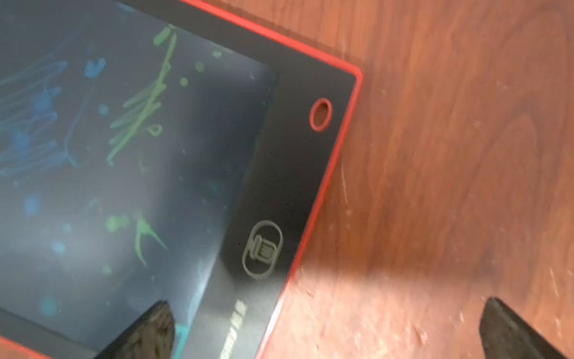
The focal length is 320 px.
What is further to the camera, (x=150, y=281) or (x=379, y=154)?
(x=150, y=281)

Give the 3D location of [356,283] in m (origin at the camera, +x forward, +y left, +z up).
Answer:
(0.126, -0.028, -0.037)

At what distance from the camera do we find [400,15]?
0.11 m

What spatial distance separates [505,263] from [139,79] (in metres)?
0.15

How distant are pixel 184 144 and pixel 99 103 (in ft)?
0.12

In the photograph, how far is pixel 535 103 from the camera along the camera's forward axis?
0.10 meters

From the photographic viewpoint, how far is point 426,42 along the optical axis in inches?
4.25

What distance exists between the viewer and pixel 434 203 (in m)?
0.12

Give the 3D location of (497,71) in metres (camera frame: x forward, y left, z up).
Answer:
(0.106, -0.079, 0.037)

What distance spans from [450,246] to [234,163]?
8.8cm

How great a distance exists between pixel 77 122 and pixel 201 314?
0.08 meters

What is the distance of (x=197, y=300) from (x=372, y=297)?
0.07 m

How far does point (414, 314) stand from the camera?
12.4 centimetres

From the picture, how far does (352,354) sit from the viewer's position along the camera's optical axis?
13.0 cm

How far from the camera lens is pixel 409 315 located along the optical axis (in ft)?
0.41

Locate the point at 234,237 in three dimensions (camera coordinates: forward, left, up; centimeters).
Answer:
(13.0, 1.9, -2.0)

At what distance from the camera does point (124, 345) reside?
8.4 cm

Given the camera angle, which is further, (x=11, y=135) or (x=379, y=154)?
(x=11, y=135)

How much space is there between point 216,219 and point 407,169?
0.07 meters

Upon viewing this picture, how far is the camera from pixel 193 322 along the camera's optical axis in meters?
0.14
